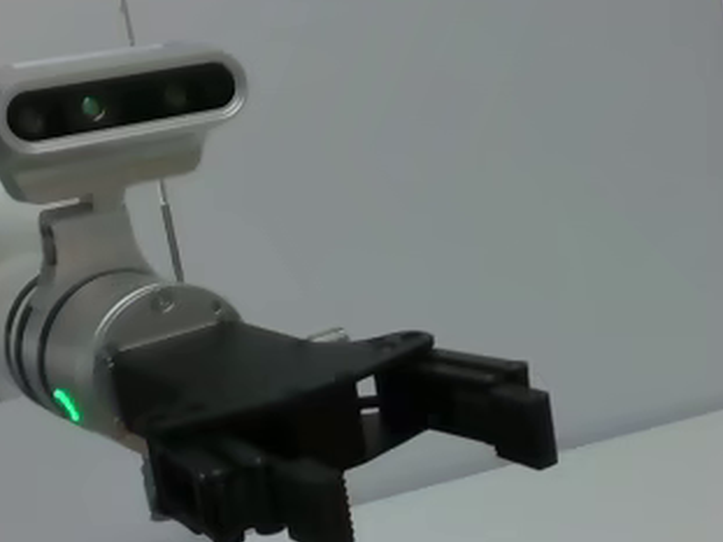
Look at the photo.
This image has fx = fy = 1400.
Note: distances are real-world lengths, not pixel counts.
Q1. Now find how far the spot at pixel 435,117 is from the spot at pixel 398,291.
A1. 11.4 cm

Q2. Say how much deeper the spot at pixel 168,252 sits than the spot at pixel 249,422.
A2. 47.2 cm

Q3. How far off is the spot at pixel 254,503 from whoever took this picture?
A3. 36.9 cm

